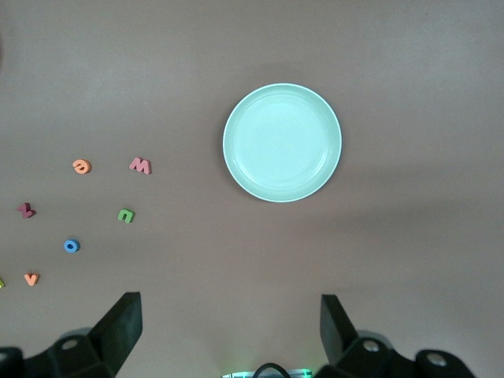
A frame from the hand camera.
narrower than 8 cm, the blue plate seen at (282,133)?
=> Nope
How far is the blue plate seen at (282,133) from me, looking through this camera?
=> Approx. 53 cm
